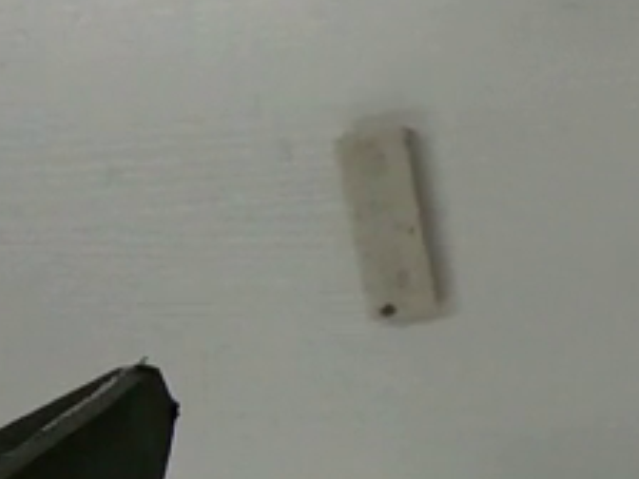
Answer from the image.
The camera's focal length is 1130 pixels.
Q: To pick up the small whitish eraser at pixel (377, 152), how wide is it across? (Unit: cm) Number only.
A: 2.0
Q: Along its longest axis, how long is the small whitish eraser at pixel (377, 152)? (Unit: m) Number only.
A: 0.057
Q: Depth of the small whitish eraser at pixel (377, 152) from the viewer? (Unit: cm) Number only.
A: 31.9
